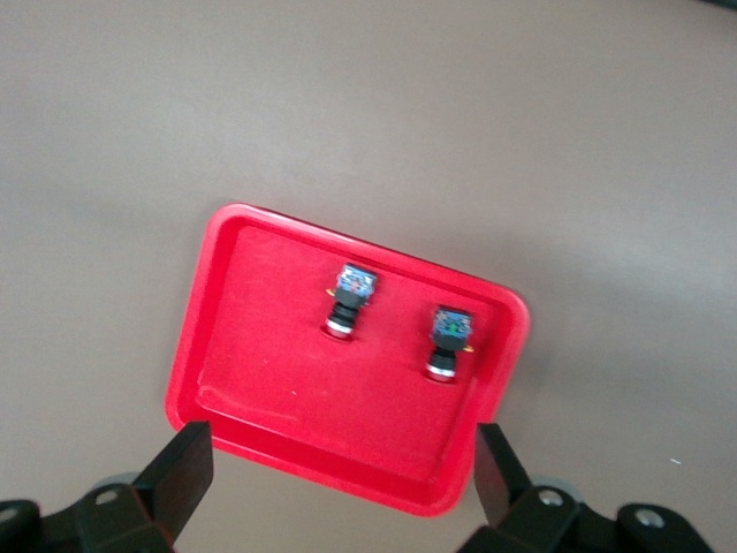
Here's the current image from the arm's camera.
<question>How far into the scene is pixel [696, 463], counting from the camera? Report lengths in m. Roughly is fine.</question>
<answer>0.48 m</answer>
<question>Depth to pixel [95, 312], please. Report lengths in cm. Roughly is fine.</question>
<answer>49 cm</answer>
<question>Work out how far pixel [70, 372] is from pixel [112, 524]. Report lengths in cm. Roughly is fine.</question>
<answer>51 cm</answer>
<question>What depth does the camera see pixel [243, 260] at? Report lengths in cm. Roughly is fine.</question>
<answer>47 cm</answer>
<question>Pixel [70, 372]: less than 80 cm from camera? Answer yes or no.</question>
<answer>Yes</answer>
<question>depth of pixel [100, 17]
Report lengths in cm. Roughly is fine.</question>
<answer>44 cm</answer>
